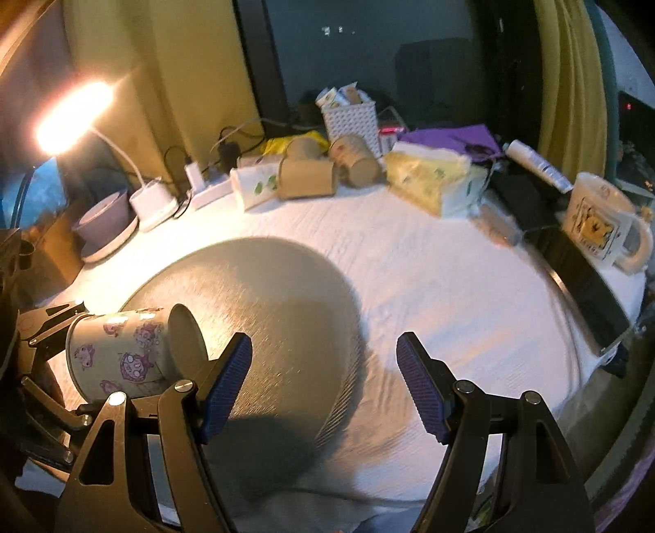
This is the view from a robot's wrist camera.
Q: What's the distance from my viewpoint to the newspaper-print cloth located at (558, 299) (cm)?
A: not in this picture
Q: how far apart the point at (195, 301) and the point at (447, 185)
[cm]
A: 30.8 centimeters
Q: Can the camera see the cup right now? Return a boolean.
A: true
